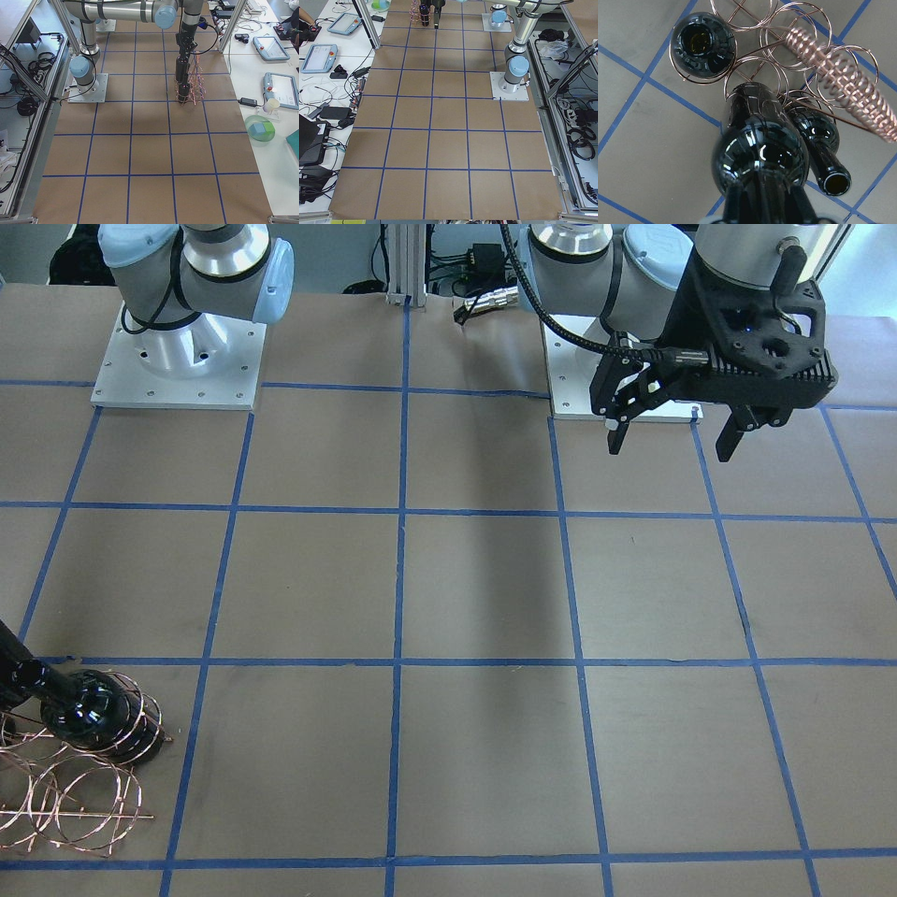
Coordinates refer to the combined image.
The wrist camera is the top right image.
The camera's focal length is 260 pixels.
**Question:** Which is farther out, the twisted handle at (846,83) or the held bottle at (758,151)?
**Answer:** held bottle

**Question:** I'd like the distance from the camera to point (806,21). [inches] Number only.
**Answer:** 17.4

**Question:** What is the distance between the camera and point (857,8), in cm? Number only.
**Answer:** 44.3

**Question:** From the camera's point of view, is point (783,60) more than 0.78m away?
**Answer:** Nope.

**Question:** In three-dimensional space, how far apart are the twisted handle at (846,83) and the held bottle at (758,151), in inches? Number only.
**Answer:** 2.7

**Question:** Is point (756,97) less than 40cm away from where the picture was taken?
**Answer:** Yep.

